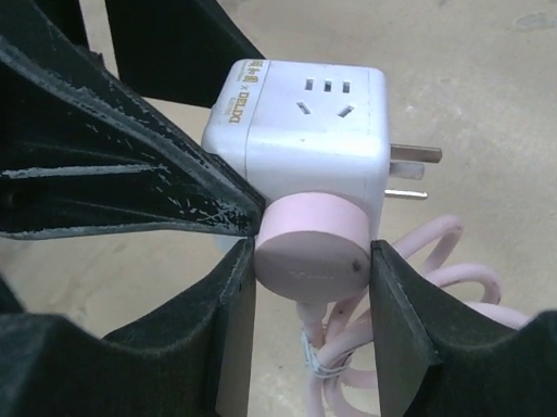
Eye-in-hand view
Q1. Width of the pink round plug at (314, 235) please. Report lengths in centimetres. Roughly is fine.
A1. 3

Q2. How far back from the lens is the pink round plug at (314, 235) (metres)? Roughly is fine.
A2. 0.13

